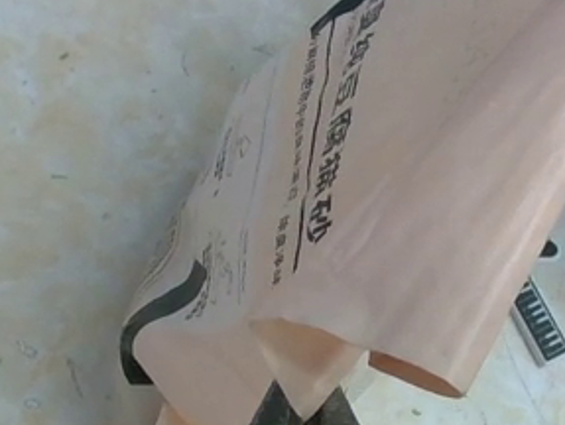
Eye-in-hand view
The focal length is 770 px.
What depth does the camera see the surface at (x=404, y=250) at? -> 4.2 in
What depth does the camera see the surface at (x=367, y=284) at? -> 4.2 in
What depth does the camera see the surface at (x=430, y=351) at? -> 3.8 in
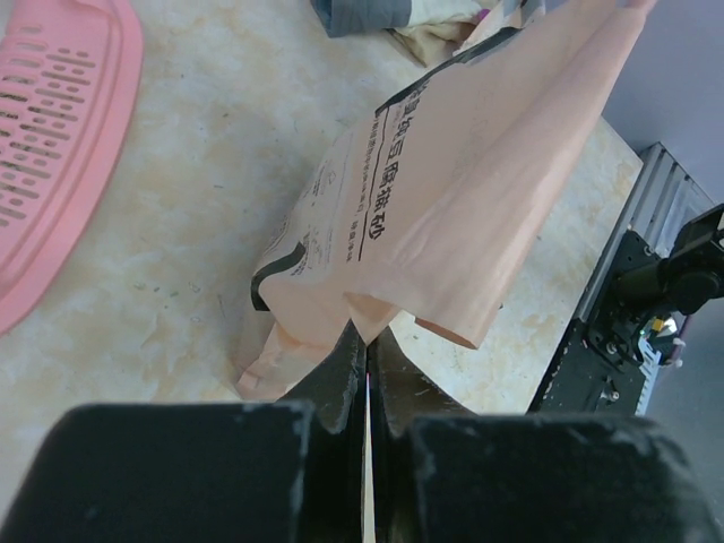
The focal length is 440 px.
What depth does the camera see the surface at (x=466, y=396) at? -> 16.5 in
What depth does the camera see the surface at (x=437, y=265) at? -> 4.1 in
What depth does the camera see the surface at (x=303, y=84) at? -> 17.5 in
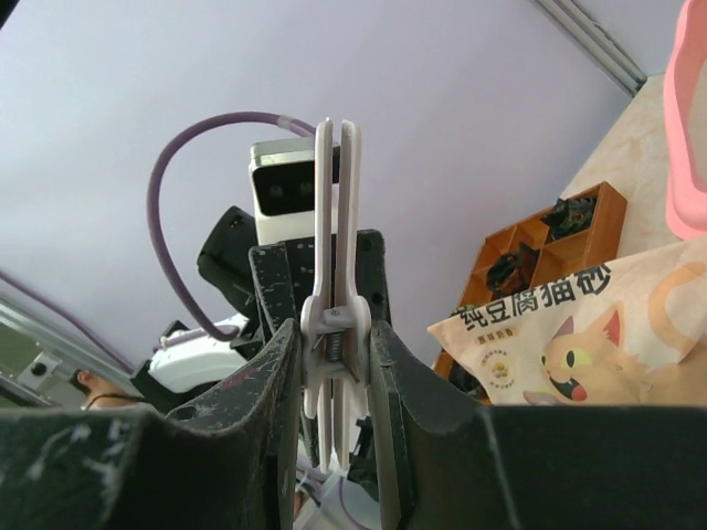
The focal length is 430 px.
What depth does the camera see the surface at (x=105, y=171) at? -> 28.9 in
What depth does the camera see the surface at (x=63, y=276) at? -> 29.8 in
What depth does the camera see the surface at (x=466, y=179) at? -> 32.4 in
